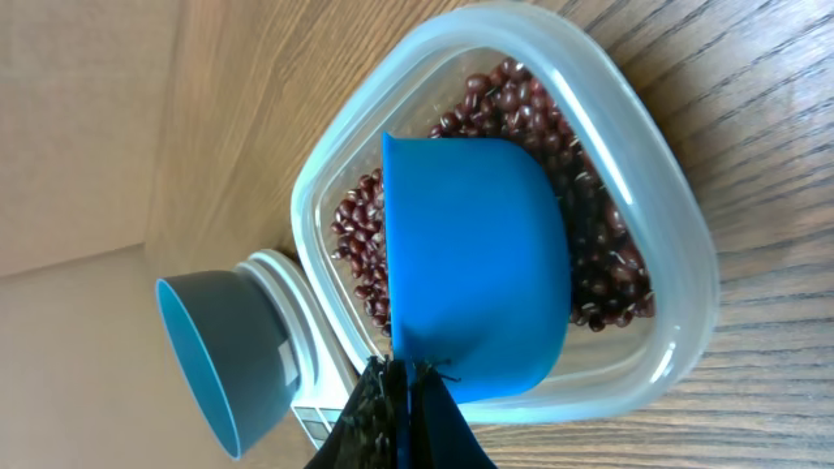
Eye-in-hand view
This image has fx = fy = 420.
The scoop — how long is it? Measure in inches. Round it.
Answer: 3 inches
